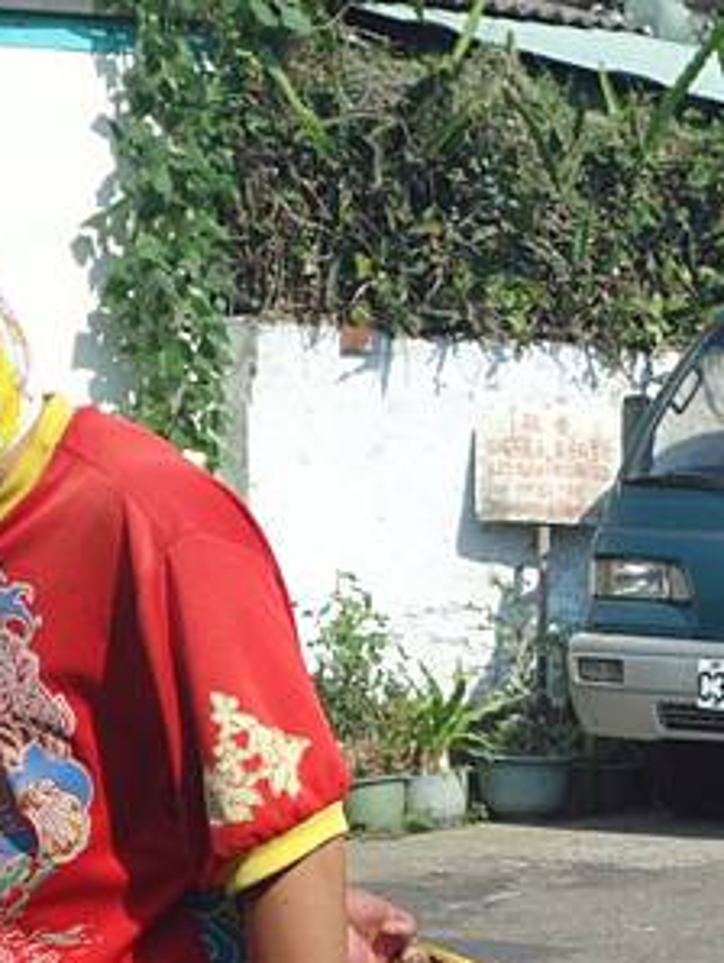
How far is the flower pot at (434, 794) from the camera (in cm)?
1283.6
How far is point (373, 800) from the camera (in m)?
12.523
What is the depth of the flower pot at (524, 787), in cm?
1318.8
